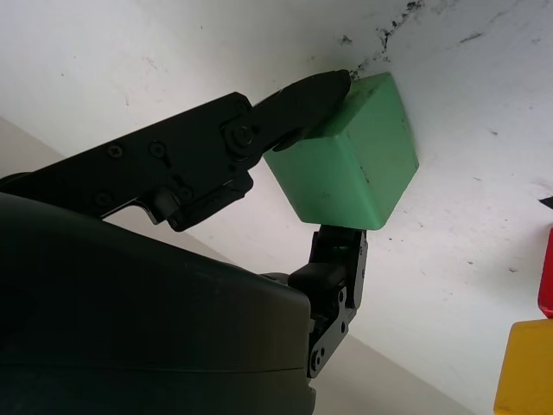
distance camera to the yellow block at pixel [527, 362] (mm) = 146
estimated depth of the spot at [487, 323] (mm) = 311
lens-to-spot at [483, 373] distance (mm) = 461
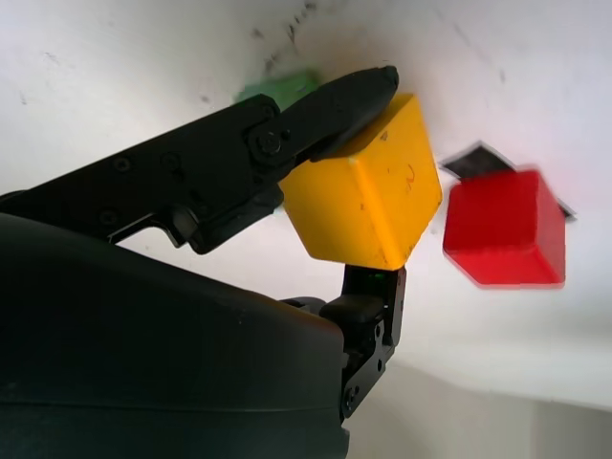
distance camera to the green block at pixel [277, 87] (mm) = 192
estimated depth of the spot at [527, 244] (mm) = 173
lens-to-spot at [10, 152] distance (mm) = 394
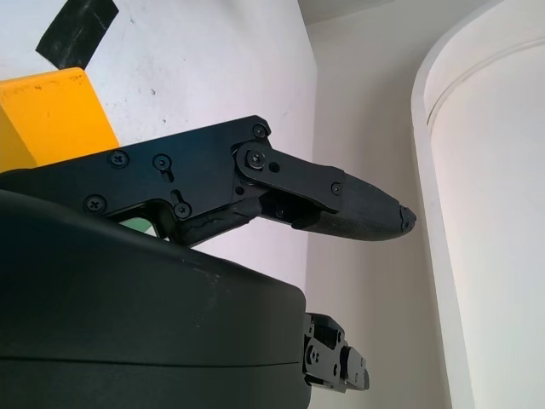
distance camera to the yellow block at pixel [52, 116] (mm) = 156
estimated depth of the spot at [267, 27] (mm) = 589
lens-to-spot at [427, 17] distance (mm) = 1175
